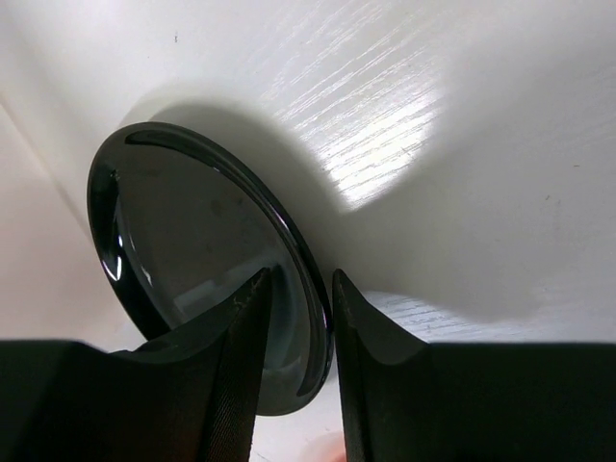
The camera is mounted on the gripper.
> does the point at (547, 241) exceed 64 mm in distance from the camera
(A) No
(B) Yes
B
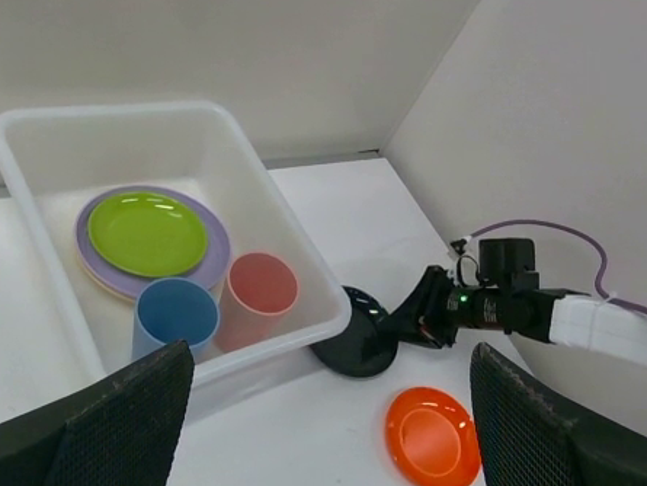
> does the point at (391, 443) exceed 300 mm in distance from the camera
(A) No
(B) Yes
B
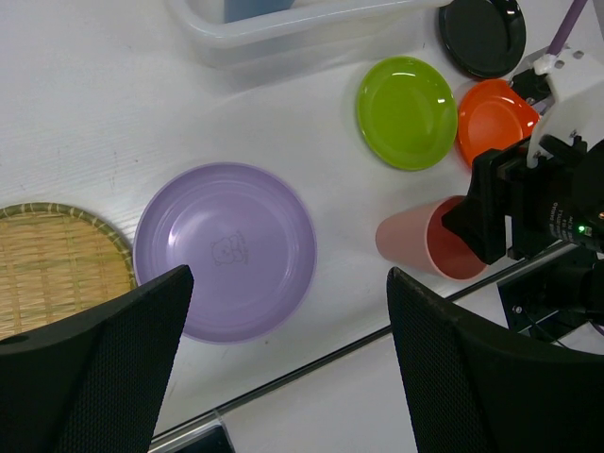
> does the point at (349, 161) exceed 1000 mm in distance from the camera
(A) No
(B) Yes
A
